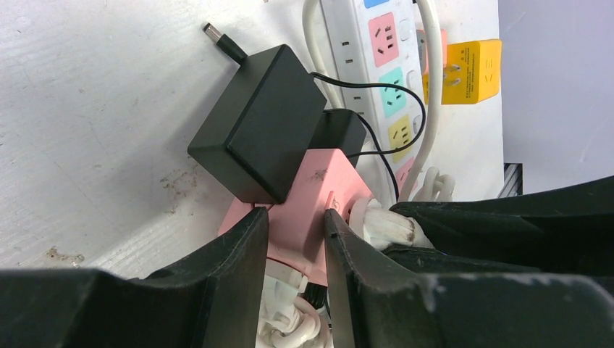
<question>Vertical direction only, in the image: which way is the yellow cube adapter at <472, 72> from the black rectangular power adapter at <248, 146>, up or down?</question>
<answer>up</answer>
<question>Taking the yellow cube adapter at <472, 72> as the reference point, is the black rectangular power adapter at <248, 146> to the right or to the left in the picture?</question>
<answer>left</answer>
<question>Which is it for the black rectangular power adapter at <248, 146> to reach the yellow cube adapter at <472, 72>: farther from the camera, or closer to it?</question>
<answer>farther</answer>
